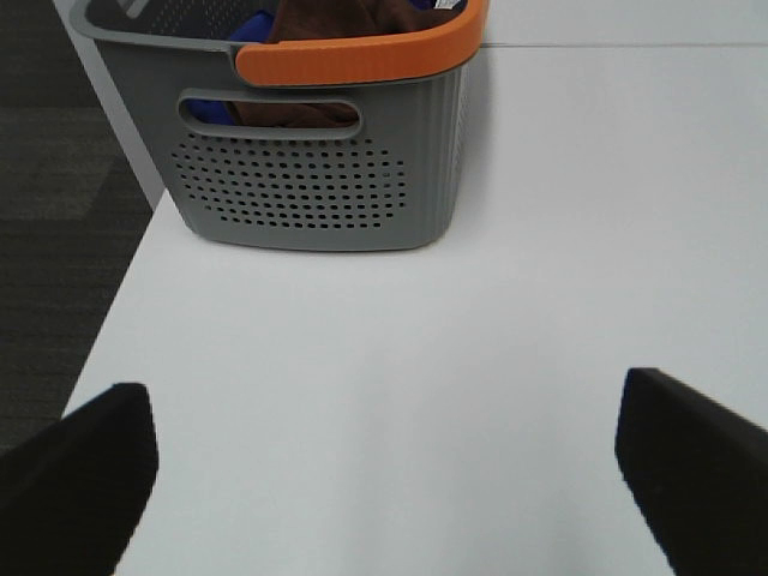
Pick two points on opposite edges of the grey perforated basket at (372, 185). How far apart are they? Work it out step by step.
Actual span: about 22.7 cm
Opposite edges: (136, 125), (462, 125)
Span in pixels = 462 - 136 = 326 px
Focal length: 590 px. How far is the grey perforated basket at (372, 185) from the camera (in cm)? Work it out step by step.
Depth = focal length * actual span / span in pixels = 590 * 22.7 / 326 = 41.1 cm
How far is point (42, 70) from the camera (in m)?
2.088
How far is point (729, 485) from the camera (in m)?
0.088
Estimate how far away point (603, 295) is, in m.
0.446
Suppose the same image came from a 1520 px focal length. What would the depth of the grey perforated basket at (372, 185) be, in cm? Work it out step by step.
Depth = focal length * actual span / span in pixels = 1520 * 22.7 / 326 = 105.8 cm
